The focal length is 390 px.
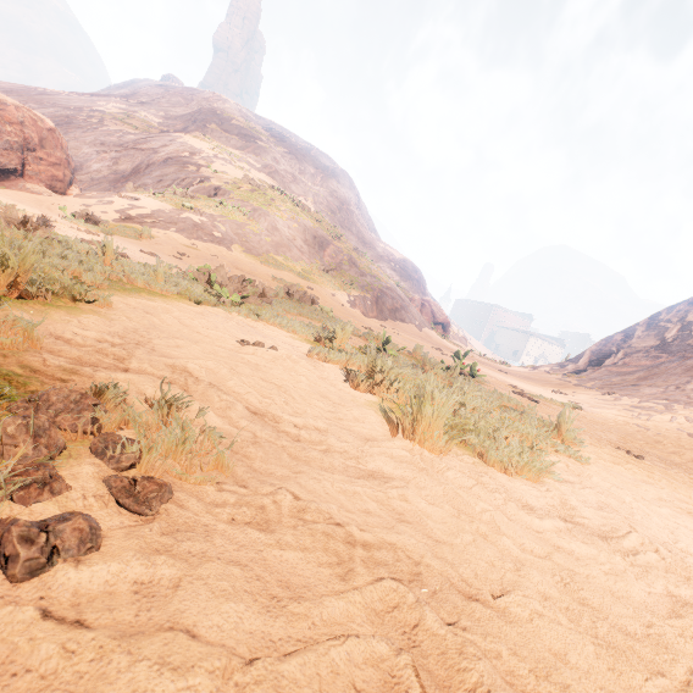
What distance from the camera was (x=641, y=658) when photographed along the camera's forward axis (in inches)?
45.8

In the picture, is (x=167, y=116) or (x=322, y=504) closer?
(x=322, y=504)

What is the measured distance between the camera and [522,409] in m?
6.26

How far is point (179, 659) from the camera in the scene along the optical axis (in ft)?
2.23

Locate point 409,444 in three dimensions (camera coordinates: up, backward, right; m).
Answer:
(-0.62, -2.41, 0.40)

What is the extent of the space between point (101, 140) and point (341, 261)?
25.0 m

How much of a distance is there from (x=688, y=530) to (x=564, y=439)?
1.78 meters

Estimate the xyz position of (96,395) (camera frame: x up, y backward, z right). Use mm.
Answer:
(-201, -1569, -992)

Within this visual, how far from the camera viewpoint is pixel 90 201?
16.1 meters

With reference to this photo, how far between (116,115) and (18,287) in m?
55.8

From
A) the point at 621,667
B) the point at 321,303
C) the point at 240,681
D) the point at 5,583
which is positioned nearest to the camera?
the point at 240,681

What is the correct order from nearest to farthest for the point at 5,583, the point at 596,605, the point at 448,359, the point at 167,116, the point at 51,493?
the point at 5,583
the point at 51,493
the point at 596,605
the point at 448,359
the point at 167,116

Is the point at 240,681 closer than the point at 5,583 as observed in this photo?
Yes

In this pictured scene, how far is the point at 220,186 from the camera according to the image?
81.4 ft

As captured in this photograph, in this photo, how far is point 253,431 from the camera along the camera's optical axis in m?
1.83

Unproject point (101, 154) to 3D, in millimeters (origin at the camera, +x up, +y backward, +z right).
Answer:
(15788, -33455, -20189)

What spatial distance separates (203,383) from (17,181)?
17.9 metres

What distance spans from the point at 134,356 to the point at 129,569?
5.31 feet

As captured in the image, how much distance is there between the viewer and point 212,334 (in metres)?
3.63

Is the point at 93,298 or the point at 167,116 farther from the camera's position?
the point at 167,116

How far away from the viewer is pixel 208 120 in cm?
5283

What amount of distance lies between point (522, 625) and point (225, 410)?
1505mm

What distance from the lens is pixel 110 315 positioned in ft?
9.85
